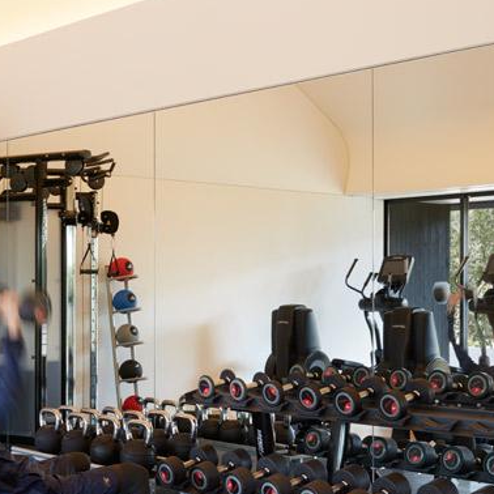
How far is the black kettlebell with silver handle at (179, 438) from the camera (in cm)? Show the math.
Opposite edges: (181, 412), (181, 458)
Real span ≈ 20.8 cm
Span in pixels = 458 − 412 = 46 px
Focal length ≈ 980 px
Distance from the camera = focal length × real span ÷ span in pixels = 980 × 20.8 ÷ 46 = 443.1 cm
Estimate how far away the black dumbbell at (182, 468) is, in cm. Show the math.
Opposite edges: (154, 472), (218, 472)
Real span ≈ 26.1 cm
Span in pixels = 218 − 154 = 64 px
Distance from the camera = focal length × real span ÷ span in pixels = 980 × 26.1 ÷ 64 = 399.7 cm
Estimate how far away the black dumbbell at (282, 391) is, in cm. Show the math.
Opposite edges: (259, 384), (304, 383)
Real span ≈ 19.1 cm
Span in pixels = √((304 − 259)² + (384 − 383)²) = 45 px
Distance from the camera = focal length × real span ÷ span in pixels = 980 × 19.1 ÷ 45 = 416.0 cm
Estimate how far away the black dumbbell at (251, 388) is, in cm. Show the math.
Opposite edges: (225, 381), (272, 381)
Real span ≈ 20.8 cm
Span in pixels = 272 − 225 = 47 px
Distance from the camera = focal length × real span ÷ span in pixels = 980 × 20.8 ÷ 47 = 433.7 cm
